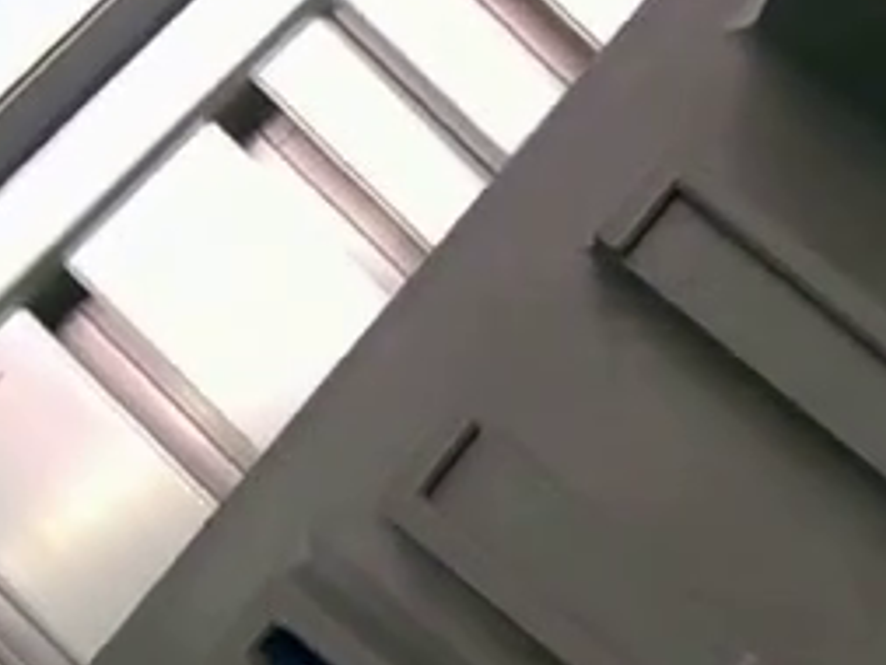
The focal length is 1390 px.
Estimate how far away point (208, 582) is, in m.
0.199
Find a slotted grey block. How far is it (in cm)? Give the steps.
Position in the image: (789, 316)
Opposite edges: (757, 375), (840, 271)
Size in the image = sqrt((840 - 757)^2 + (375 - 271)^2) = 133 px
True size ≈ 1.8 cm
Depth = focal length * true size / size in the image = 1390 * 1.8 / 133 = 18.8 cm
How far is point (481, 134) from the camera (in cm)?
20.9
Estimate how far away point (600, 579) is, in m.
0.190
